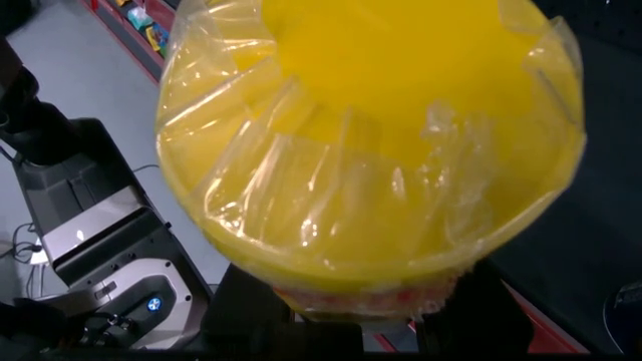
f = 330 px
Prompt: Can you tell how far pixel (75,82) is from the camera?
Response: ~192.9 cm

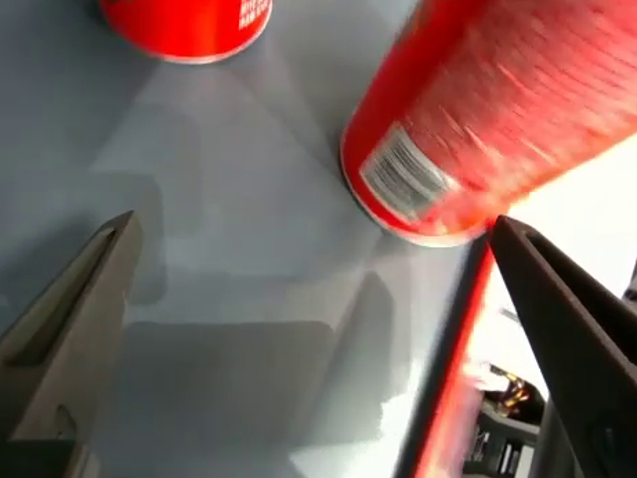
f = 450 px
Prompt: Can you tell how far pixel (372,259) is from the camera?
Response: ~16.5 cm

